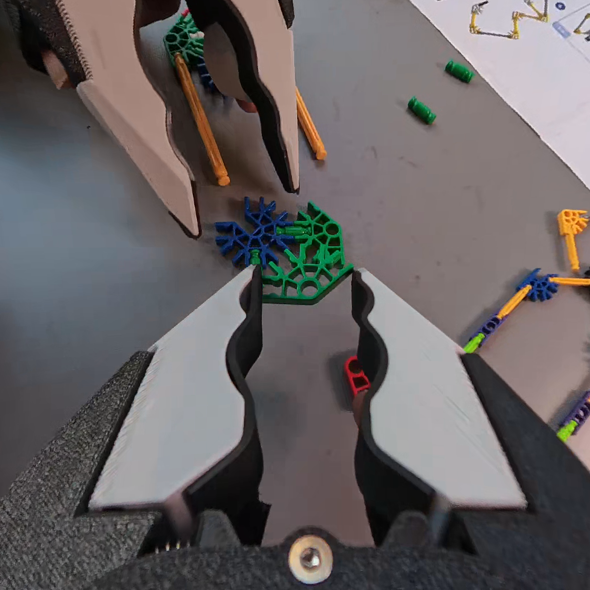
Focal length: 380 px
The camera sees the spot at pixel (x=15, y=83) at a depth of 22 cm.
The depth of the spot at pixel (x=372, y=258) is 19 cm.
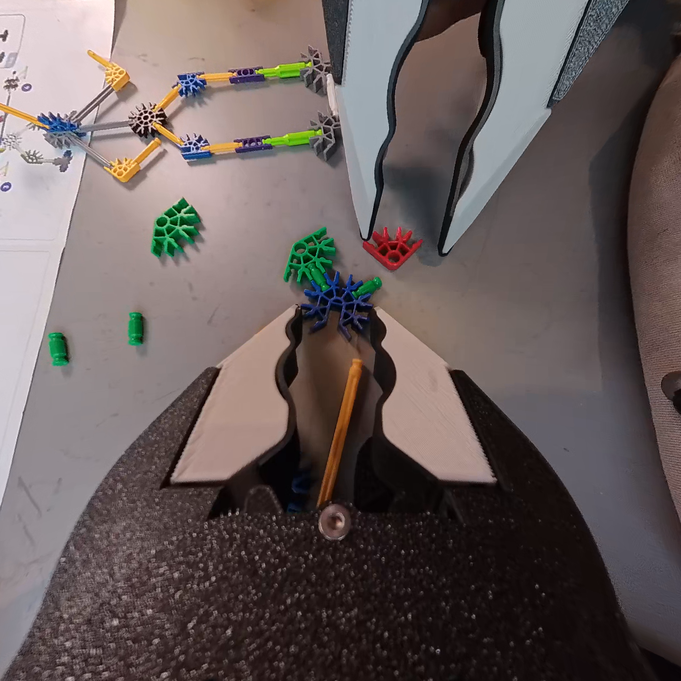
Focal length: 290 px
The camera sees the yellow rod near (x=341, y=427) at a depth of 14 cm.
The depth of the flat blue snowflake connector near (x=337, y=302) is 15 cm.
